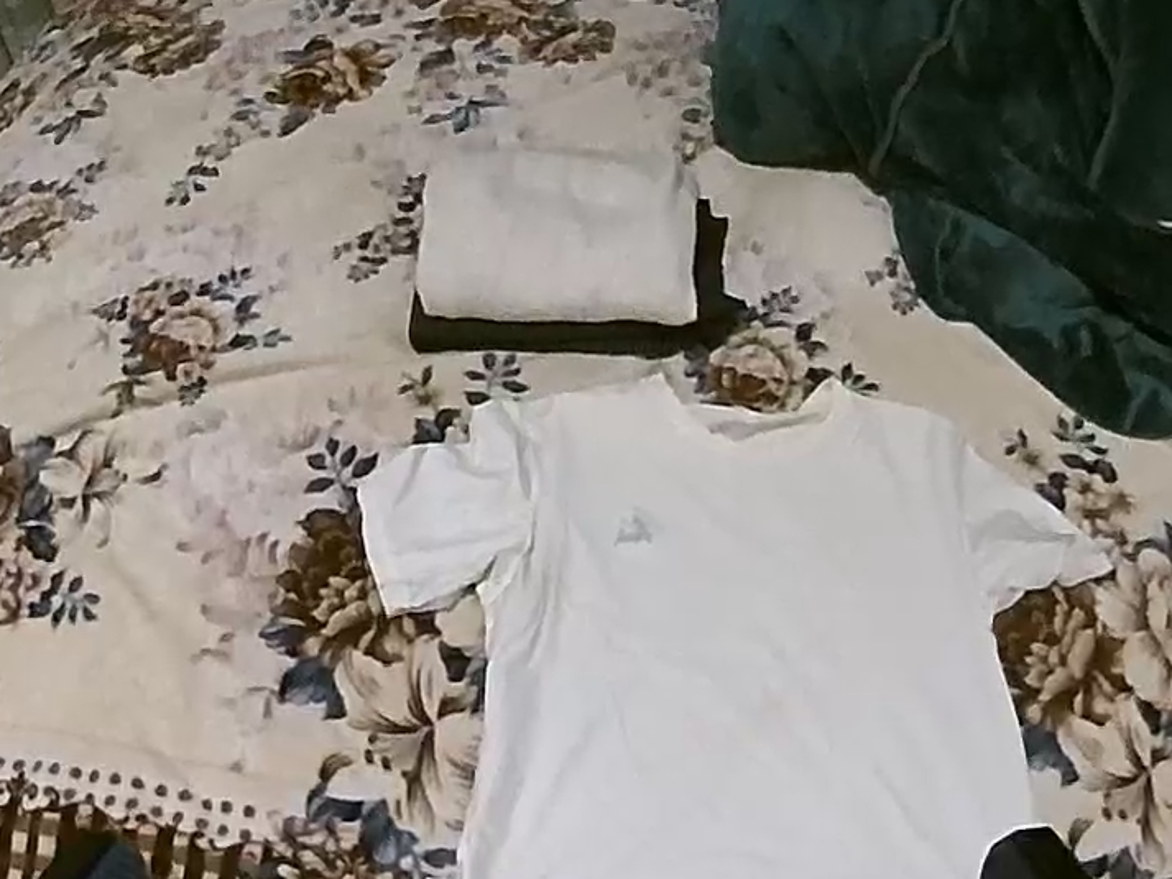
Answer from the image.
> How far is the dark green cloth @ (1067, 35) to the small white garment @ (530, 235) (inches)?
26.3 in
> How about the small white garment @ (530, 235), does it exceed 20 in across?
no
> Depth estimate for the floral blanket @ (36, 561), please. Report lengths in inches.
32.8 in
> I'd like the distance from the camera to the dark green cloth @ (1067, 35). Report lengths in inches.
37.4 in
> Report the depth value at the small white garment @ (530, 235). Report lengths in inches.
35.6 in
